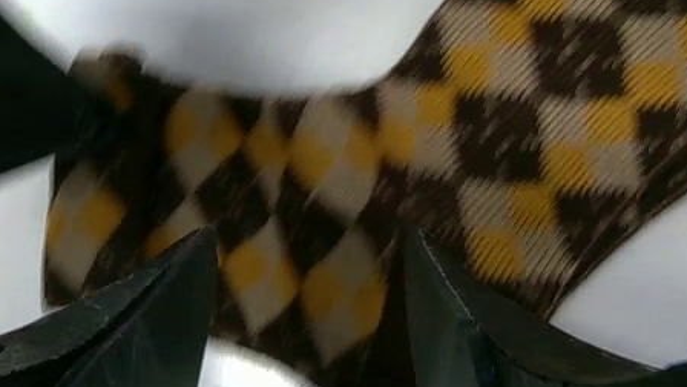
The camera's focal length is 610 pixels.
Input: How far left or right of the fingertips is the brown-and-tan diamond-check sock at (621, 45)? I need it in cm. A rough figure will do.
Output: That's 8 cm to the right.
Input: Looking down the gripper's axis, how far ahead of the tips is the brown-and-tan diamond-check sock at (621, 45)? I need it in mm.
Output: The brown-and-tan diamond-check sock at (621, 45) is 49 mm ahead.
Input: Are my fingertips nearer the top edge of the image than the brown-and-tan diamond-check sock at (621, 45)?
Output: No.
